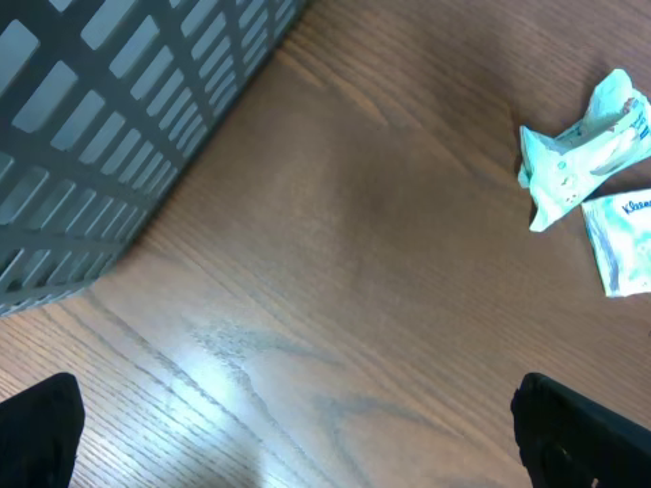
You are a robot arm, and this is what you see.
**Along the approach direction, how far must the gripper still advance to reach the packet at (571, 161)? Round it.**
Ignoring sideways offset, the packet at (571, 161) is ahead of the fingertips along the approach axis by 23 cm.

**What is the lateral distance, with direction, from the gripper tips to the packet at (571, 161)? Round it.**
Measured sideways from the fingers, the position of the packet at (571, 161) is 19 cm right.

